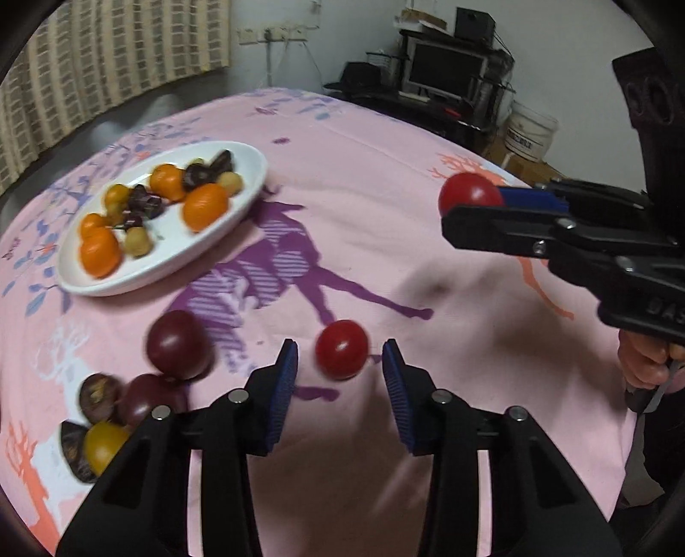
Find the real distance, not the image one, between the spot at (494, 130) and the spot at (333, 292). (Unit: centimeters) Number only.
135.7

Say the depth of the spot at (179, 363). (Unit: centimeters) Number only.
11.8

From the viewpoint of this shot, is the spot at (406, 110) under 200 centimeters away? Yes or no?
Yes

